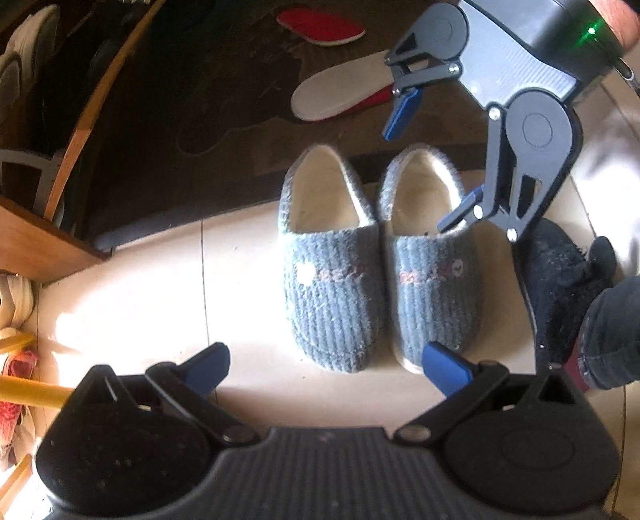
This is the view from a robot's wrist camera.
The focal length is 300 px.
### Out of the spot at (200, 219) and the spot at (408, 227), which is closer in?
spot at (408, 227)

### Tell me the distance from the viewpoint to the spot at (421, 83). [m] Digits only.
0.169

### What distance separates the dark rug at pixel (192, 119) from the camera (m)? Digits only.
0.452

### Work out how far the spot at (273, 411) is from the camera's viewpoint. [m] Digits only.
0.330

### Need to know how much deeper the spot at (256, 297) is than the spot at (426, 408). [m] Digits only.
0.049

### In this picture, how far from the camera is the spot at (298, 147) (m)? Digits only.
0.408

